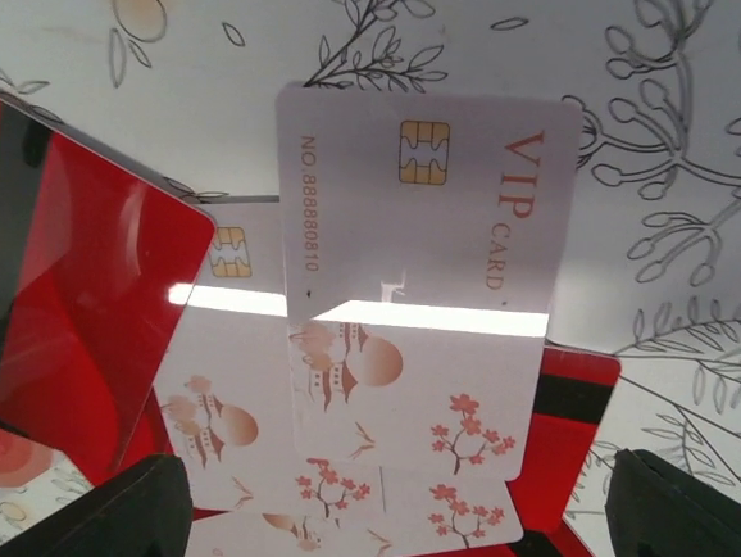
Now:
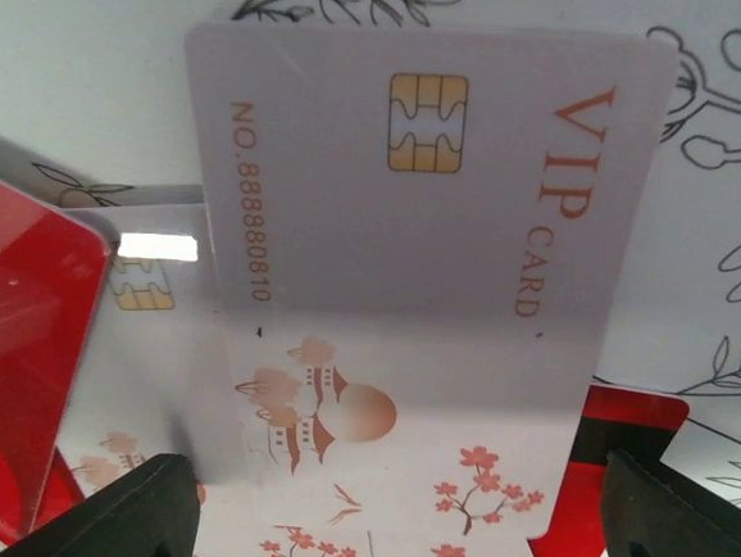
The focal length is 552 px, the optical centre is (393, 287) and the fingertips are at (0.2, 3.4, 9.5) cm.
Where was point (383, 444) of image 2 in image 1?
[392, 389]
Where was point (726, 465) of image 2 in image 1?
[655, 417]
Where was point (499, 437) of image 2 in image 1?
[479, 386]
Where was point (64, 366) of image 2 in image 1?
[171, 320]
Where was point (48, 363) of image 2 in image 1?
[157, 318]
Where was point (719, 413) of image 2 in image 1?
[644, 372]
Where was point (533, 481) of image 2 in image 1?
[507, 427]
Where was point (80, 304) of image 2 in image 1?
[187, 273]
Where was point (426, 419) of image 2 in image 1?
[424, 367]
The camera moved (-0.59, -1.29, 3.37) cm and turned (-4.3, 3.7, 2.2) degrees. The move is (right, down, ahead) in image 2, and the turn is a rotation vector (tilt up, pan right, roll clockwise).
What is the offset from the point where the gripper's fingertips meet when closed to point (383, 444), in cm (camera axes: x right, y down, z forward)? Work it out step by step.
Match in image 1: (392, 389)
Lens distortion: small
With the camera's turn undone = (392, 389) rotated by (4.3, -3.7, -2.2) degrees = (360, 347)
Shift in y = 347 − 444 = -97 px
Pixels from centre = 347 − 287 = 60 px
Depth = (focal length × move down − pixels from centre × move ahead) ÷ shift = (552 × (-1.29) − 60 × 3.37) ÷ (-97) = (-712.08 − 202.2) ÷ (-97) = -914.28 ÷ (-97) = 9.4 cm
Right of the camera = (x − centre x) × depth ÷ focal length = (383 − 393) × 9.4 ÷ 552 = -0.2 cm
Down from the camera = (y − centre y) × depth ÷ focal length = (444 − 287) × 9.4 ÷ 552 = 2.7 cm
Offset = (right, down, depth) − fingertips = (-0.2, 2.7, 9.4) − (0.2, 3.4, 9.5) = (-0.4, -0.7, -0.1) cm
If I closed now, would that point be between the fingertips? yes
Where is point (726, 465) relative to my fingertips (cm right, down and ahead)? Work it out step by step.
Match in image 1: (655, 417)
Lens distortion: small
With the camera's turn undone = (655, 417) rotated by (4.3, -3.7, -2.2) degrees = (613, 362)
Shift in x = 613 − 726 = -113 px
Pixels from centre = 613 − 393 = 220 px
Depth = (focal length × move right − pixels from centre × move ahead) ÷ shift = (552 × (-0.59) − 220 × 3.37) ÷ (-113) = (-325.68 − 741.4) ÷ (-113) = -1067.08 ÷ (-113) = 9.4 cm
Right of the camera = (x − centre x) × depth ÷ focal length = (726 − 393) × 9.4 ÷ 552 = 5.7 cm
Down from the camera = (y − centre y) × depth ÷ focal length = (465 − 287) × 9.4 ÷ 552 = 3.0 cm
Offset = (right, down, depth) − fingertips = (5.7, 3.0, 9.4) − (0.2, 3.4, 9.5) = (5.5, -0.4, -0.1) cm
If I closed now, would that point be between the fingertips? no
